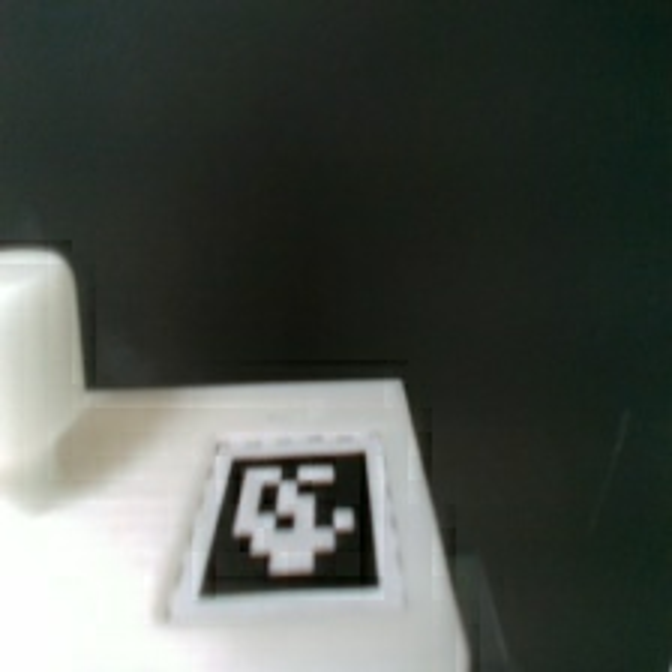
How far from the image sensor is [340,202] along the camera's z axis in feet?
0.450

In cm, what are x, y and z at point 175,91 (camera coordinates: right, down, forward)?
(-4.6, -3.7, 13.2)

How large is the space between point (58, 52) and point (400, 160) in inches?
3.76

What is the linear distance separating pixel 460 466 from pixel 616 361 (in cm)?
5.0

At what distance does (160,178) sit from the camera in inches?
5.37

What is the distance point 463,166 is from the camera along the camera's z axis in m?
0.135

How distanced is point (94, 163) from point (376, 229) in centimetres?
8.1

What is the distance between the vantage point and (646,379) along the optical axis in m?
0.147

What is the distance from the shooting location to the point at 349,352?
0.146 meters

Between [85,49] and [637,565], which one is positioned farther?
[637,565]

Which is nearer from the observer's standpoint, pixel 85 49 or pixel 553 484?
pixel 85 49

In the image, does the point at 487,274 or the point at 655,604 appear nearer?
the point at 487,274

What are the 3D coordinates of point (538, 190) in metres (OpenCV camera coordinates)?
(0.057, -0.023, 0.136)

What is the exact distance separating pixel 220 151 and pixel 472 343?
0.081 m

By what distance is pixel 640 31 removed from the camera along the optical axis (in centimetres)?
12.8

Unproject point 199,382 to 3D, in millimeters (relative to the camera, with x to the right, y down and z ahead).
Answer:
(-44, 9, 149)

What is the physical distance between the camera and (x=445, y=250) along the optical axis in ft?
0.459

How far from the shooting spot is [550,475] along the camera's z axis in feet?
0.504

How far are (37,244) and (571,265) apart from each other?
0.158 m

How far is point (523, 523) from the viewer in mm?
157

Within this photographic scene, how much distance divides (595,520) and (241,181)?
5.07 inches
